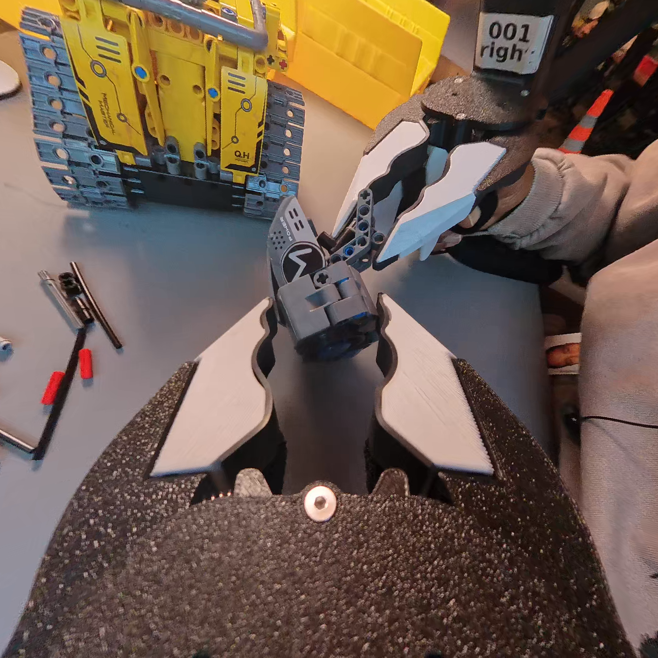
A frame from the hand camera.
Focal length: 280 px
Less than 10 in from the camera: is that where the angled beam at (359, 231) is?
Yes

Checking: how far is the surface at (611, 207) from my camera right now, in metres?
0.269 m

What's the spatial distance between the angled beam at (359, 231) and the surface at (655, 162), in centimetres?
32.1 cm

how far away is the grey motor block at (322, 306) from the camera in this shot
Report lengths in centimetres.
11.4 cm

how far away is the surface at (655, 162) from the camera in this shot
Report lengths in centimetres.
25.4 cm

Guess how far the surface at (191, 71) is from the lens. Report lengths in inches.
5.9 in

